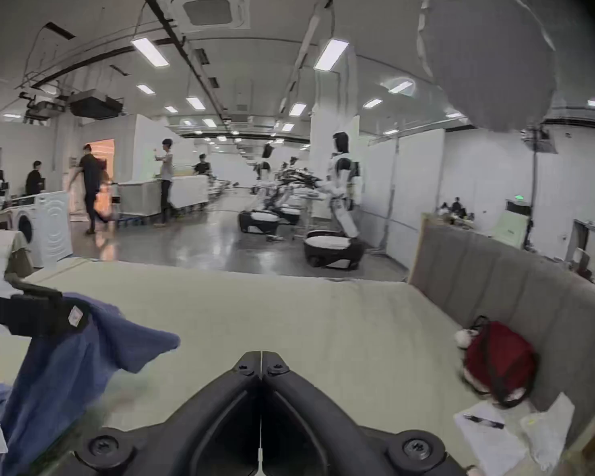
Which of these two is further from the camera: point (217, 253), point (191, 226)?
point (191, 226)
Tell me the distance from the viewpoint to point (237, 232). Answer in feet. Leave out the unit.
13.2
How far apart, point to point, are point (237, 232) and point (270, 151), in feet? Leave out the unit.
5.1
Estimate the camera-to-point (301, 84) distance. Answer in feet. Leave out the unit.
20.8
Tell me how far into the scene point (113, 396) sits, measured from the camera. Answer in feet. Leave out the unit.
0.9
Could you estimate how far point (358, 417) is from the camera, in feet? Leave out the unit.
1.2
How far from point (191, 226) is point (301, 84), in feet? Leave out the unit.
18.5
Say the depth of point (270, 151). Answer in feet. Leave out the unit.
12.4
